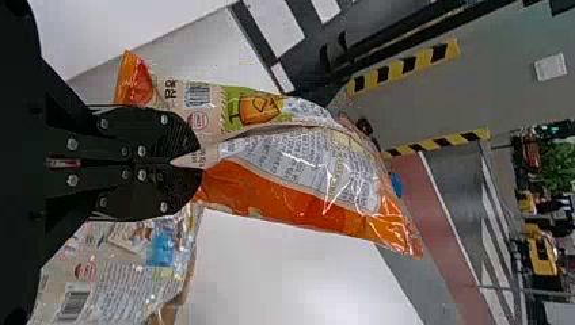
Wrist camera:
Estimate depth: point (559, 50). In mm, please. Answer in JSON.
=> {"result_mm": 1563}
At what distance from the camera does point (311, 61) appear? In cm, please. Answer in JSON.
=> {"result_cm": 200}
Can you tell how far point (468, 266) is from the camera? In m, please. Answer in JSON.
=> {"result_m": 3.95}
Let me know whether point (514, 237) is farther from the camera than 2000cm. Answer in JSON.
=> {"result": false}
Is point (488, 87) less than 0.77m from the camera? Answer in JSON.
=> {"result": false}
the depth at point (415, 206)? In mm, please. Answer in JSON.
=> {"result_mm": 2919}
